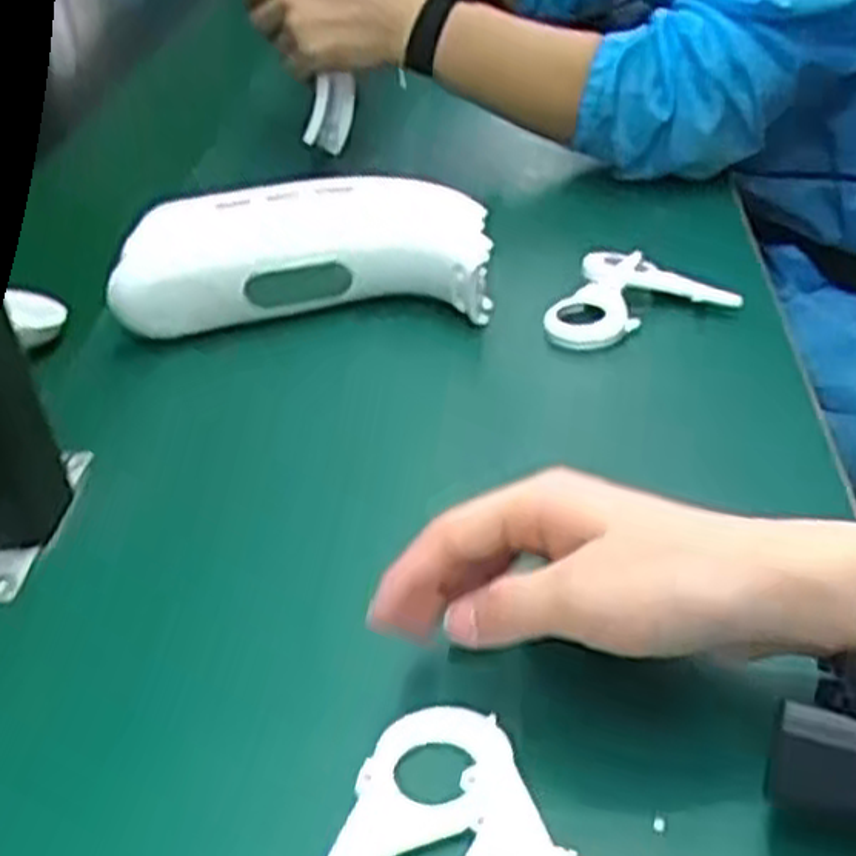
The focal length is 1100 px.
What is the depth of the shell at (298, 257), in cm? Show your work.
Opposite edges: (114, 264), (493, 247)
True span ~ 20.8 cm
Span in pixels = sqrt((493 - 114)**2 + (264 - 247)**2) = 379 px
Distance from the camera = focal length * true span / span in pixels = 1100 * 20.8 / 379 = 60.4 cm
